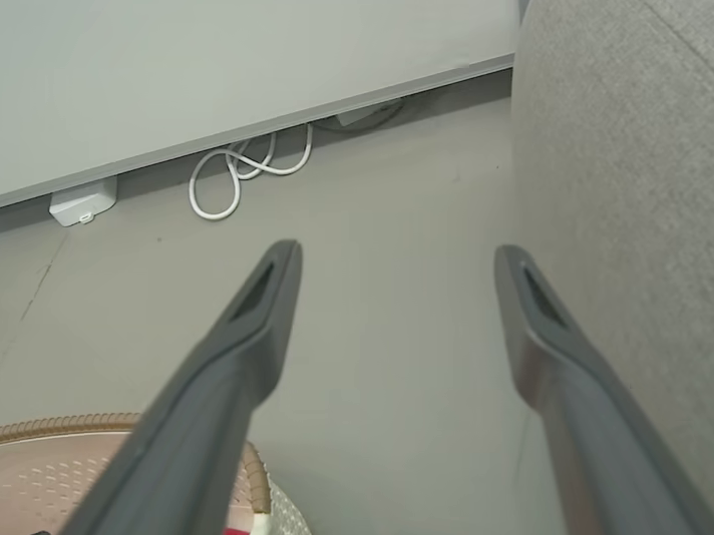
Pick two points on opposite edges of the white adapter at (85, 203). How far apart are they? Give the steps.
Actual size ≈ 9.9 cm
Endpoints: (50, 213), (116, 195)
Size in the image = √((116 - 50)² + (213 - 195)²) = 68 px
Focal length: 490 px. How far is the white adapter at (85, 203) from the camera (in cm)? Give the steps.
Distance = focal length × actual size / size in the image = 490 × 9.9 / 68 = 71.3 cm
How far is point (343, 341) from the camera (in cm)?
51.8
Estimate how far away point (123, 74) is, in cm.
60.6
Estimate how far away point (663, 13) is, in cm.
18.2
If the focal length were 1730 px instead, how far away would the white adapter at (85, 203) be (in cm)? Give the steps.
Distance = focal length × actual size / size in the image = 1730 × 9.9 / 68 = 251.9 cm
